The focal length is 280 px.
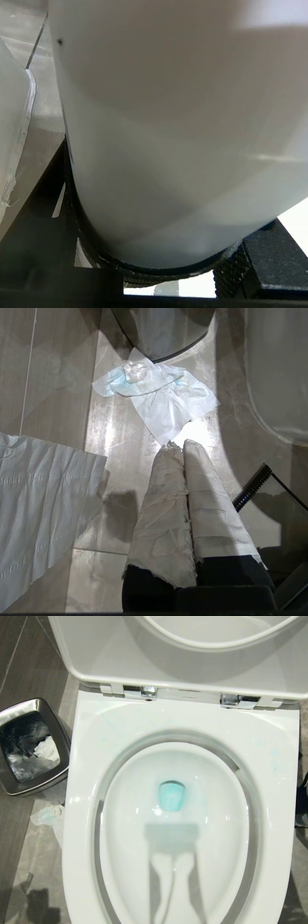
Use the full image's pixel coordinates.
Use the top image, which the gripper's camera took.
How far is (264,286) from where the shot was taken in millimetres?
72

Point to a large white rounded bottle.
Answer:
(204, 128)

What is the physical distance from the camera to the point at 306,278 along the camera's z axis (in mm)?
75

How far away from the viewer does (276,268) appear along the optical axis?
7.6 centimetres

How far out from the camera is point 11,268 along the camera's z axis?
0.065m
